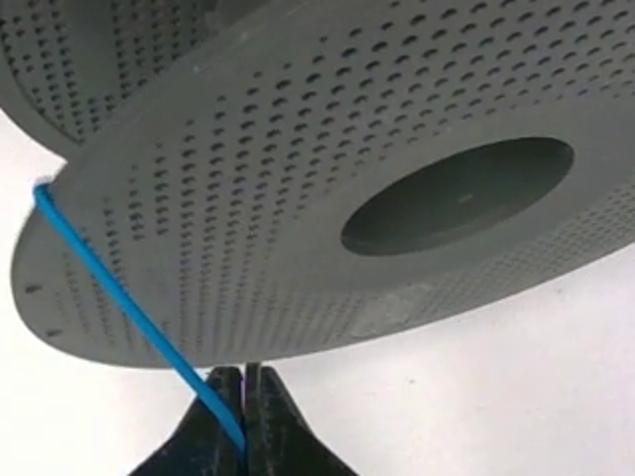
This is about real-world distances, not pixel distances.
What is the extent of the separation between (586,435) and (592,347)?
0.118ft

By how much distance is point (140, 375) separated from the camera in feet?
1.16

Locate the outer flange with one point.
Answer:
(602, 54)

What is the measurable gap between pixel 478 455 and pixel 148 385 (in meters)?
0.14

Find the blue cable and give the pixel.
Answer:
(124, 299)

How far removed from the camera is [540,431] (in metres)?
0.35

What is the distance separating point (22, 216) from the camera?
375mm

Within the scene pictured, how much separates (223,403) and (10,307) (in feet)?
0.89

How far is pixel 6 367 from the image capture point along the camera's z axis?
0.35 metres

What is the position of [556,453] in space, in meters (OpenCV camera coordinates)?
(0.095, 0.087, 0.349)

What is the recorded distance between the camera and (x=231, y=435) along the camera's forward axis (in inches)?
4.25

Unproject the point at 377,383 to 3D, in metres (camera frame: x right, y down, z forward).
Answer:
(0.024, 0.060, 0.356)

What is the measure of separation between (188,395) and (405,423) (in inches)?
3.54

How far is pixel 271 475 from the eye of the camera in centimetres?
9.3

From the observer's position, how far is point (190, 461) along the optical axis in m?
0.10

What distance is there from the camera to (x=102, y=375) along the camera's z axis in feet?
1.16
